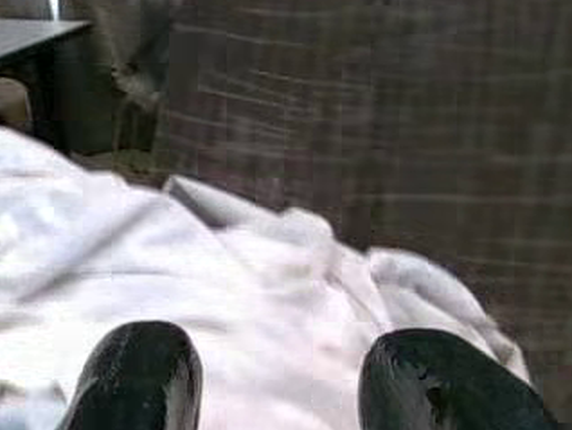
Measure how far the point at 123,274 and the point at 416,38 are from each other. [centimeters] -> 29.2 centimeters.
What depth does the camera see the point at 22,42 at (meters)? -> 1.081 meters.
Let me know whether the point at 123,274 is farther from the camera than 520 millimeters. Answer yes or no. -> No.
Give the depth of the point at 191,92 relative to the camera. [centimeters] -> 57.5 centimeters.
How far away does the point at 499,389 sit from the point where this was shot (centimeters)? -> 7.8 centimeters.
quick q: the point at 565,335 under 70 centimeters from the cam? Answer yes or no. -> Yes.
